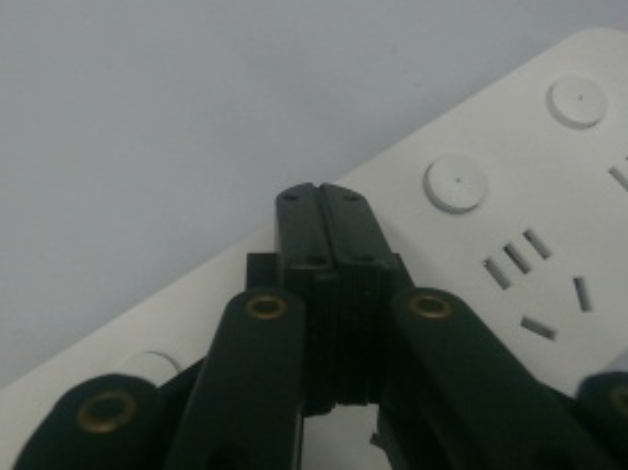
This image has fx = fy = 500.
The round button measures 0.015 metres across.
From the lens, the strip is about 0.113 metres away.
